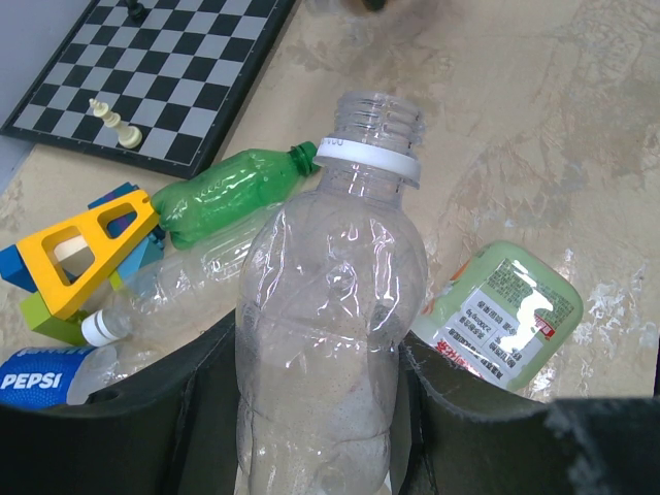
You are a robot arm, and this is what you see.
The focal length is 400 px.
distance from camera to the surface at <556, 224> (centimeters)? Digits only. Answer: 34.4
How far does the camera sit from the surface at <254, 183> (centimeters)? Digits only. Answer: 36.4
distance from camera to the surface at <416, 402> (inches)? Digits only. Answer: 3.1
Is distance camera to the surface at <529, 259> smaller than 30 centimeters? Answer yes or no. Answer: Yes.
